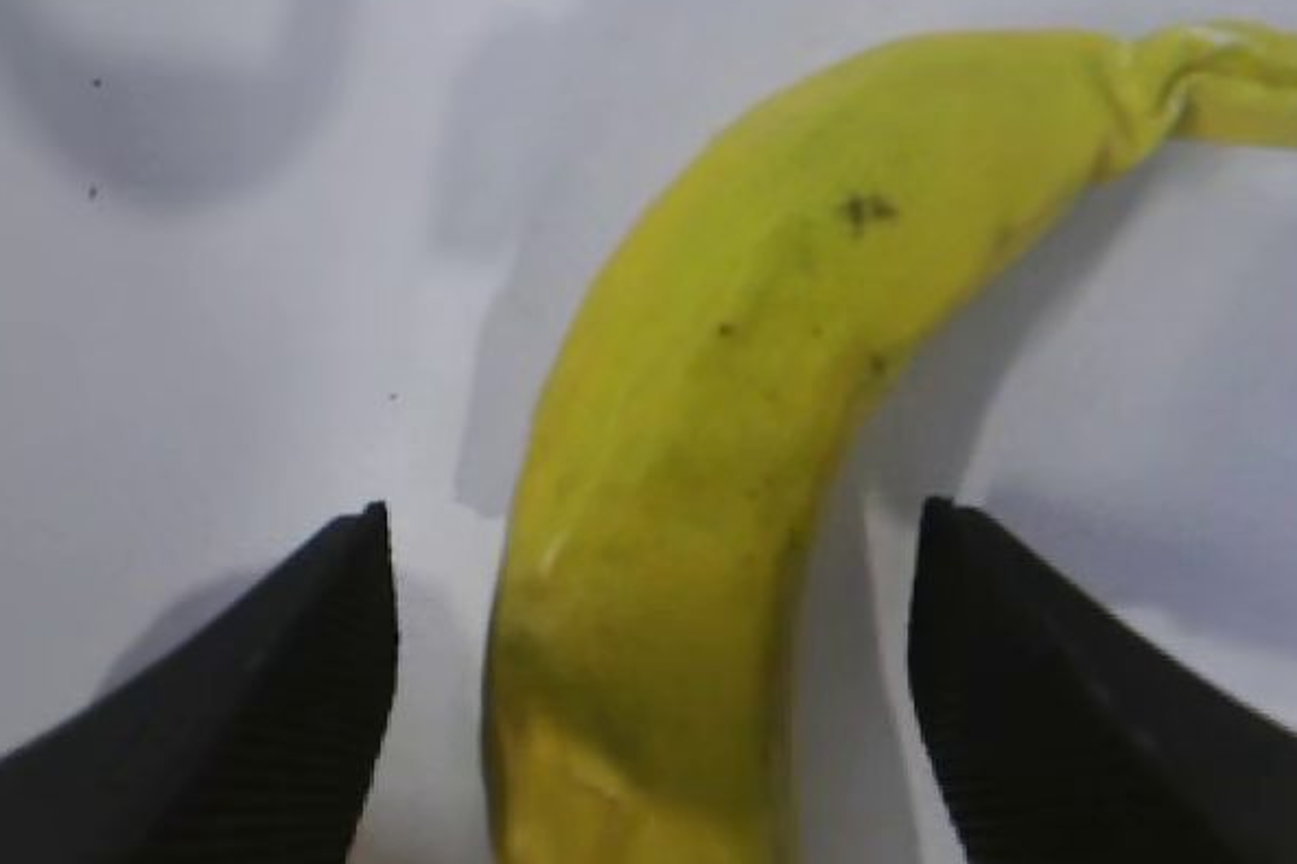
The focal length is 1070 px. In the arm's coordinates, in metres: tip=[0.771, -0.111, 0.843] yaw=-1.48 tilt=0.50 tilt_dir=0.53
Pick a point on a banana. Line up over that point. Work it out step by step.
Banana: at (777, 287)
Going straight down, the gripper lands at: (649, 576)
Gap right in the picture ≈ 0.016 m
Gap up in the picture ≈ 0.031 m
Picture right, in the arm's axes = (cos(yaw), sin(yaw)) = (cos(-1.48), sin(-1.48)) = (0.091, -0.996)
Picture up, in the arm's axes = (-sin(yaw), cos(yaw)) = (0.996, 0.091)
Move = gap right · picture right + gap up · picture up = 0.016 · (0.091, -0.996) + 0.031 · (0.996, 0.091) = (0.032, -0.013) m
Goal = tip + move = (0.771, -0.111) + (0.032, -0.013) = (0.803, -0.124) m
Length of the move = √(0.032² + (-0.013)²) = 0.035 m
Lined up before the move (within 0.02 m)? 0.035 ≥ 0.02, so no
